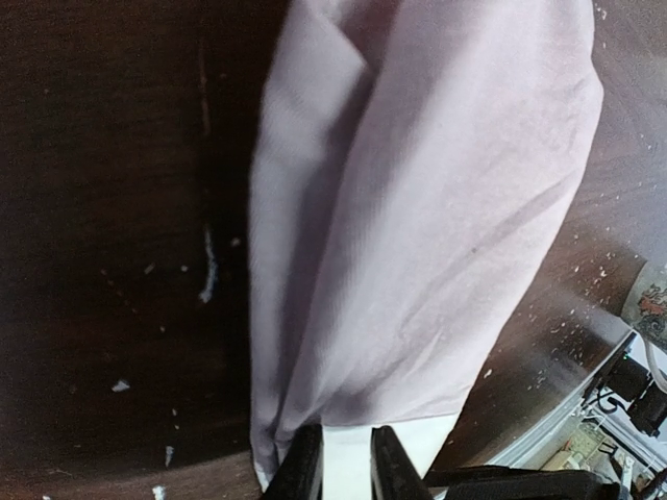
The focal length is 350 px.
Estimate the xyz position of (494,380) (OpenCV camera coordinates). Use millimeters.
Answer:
(76, 61, 159)

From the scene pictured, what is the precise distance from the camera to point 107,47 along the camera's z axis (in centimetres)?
3.6

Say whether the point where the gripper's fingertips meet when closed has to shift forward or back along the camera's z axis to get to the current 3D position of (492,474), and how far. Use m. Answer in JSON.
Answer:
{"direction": "forward", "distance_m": 0.034}

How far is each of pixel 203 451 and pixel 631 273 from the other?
0.354m

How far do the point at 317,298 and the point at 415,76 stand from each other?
0.162 feet

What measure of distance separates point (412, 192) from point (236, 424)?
2.85 inches

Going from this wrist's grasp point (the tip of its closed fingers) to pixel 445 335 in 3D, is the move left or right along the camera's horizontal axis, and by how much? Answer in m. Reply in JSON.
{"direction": "right", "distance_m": 0.031}

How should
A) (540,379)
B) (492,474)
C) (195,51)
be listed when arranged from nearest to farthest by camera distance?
(195,51) → (492,474) → (540,379)

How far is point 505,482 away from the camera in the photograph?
122 mm

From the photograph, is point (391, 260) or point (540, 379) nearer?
point (391, 260)

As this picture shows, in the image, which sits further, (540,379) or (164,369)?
(540,379)

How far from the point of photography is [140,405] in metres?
0.066

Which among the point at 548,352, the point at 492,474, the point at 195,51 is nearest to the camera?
the point at 195,51

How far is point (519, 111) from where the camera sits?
0.262ft

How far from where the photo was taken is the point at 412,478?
6.5 centimetres

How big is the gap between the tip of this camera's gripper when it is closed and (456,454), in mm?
142

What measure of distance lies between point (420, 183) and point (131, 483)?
0.111 metres

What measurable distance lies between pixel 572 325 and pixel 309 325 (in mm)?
202

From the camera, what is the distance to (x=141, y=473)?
0.074 metres

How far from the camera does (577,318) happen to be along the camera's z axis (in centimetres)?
19.7

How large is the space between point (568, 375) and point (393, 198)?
12.29 inches

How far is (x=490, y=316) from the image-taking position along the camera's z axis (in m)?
0.114

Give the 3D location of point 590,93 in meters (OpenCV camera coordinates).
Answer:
(0.086, -0.058, 0.092)

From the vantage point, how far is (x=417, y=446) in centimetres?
13.2

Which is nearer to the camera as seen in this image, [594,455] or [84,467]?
[84,467]

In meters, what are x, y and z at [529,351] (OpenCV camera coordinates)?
(0.101, 0.050, 0.168)

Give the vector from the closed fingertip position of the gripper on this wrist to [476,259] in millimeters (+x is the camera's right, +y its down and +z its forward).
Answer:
(38, -52, 4)
